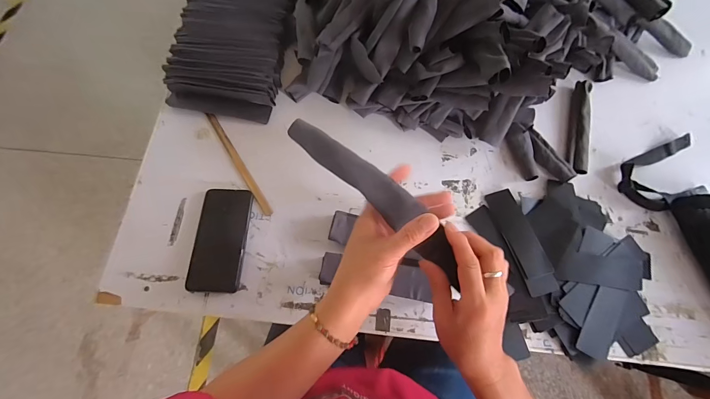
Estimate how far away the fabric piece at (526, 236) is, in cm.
53.9
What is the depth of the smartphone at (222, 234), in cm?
53.1
